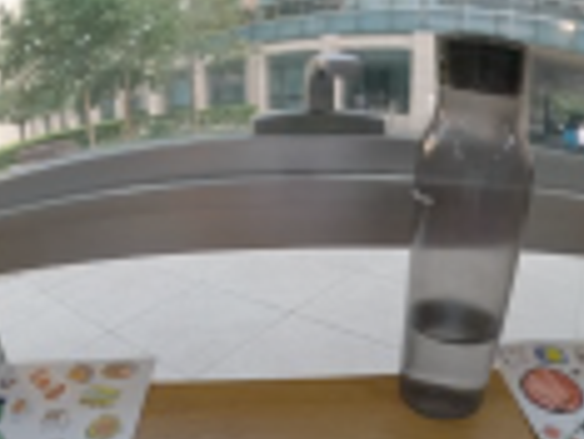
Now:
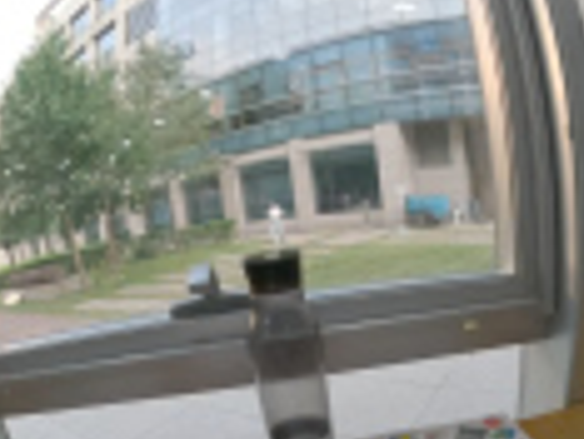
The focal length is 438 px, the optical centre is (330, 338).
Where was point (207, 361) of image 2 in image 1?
[300, 202]
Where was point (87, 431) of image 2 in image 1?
[83, 305]
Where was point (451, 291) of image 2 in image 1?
out of view
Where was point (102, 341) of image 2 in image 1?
[136, 161]
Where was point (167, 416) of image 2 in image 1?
[171, 293]
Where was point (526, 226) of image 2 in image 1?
out of view
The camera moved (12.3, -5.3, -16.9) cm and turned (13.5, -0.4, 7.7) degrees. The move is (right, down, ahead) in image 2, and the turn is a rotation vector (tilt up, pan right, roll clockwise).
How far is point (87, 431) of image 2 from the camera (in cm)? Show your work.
Same point in image 1: (83, 305)
Lens distortion: too large to triangulate
Estimated depth ≈ 238.4 cm
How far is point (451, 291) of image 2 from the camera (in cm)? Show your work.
Same point in image 1: out of view, so can't triangulate
Estimated depth ≈ 55.2 cm
